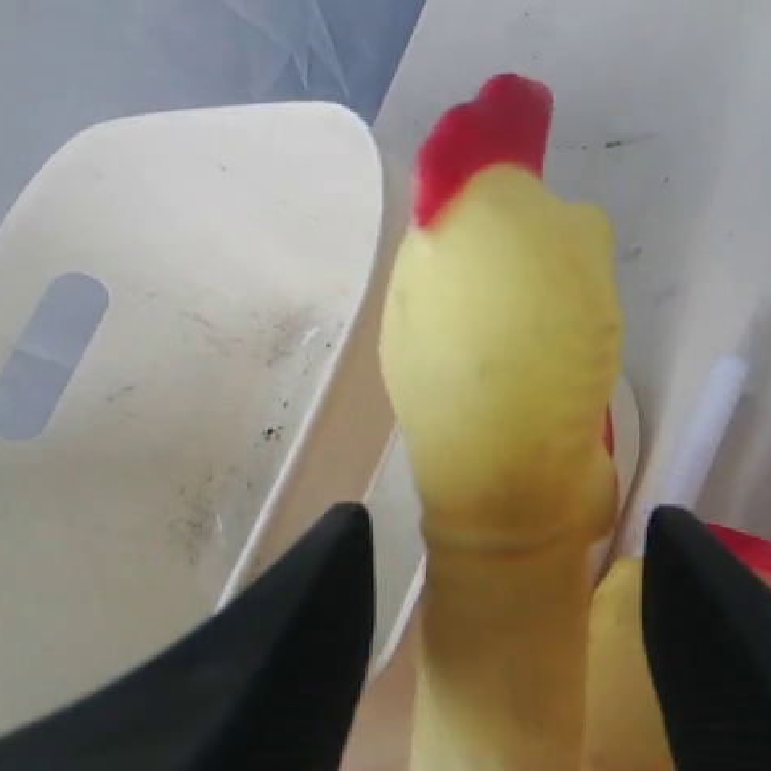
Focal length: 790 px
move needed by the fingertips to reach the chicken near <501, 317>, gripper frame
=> left by 0.2 cm, up by 3.9 cm, back by 0.1 cm
